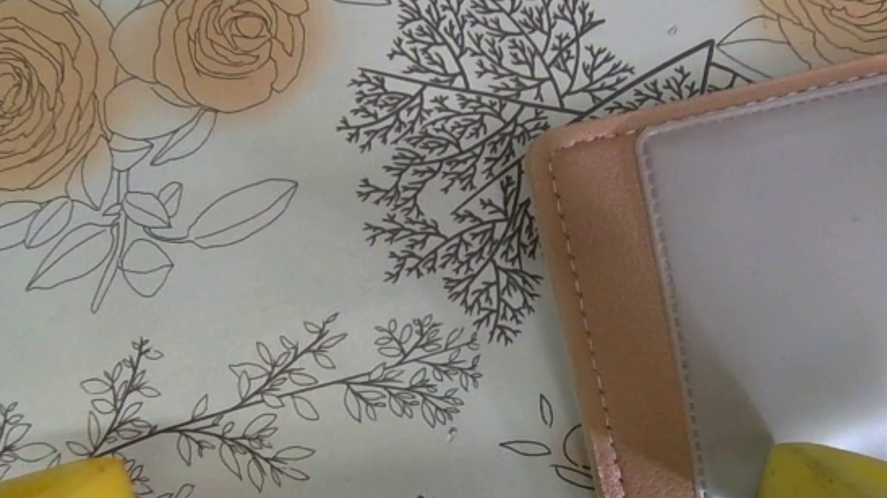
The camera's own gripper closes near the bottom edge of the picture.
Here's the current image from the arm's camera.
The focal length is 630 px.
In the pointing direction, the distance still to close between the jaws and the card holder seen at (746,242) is 0.7 in.
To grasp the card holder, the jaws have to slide right.
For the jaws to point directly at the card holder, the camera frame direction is up.
